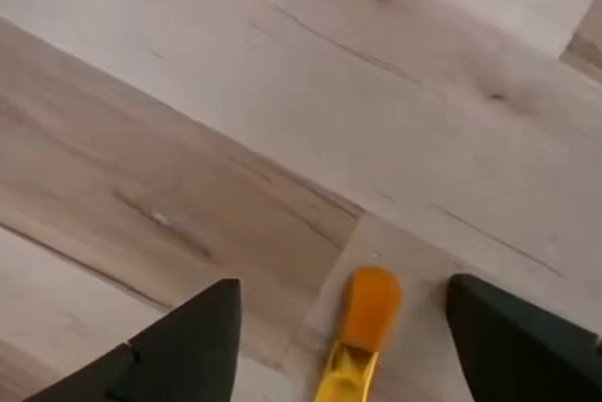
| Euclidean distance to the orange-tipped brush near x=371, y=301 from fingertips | 0.7 centimeters |
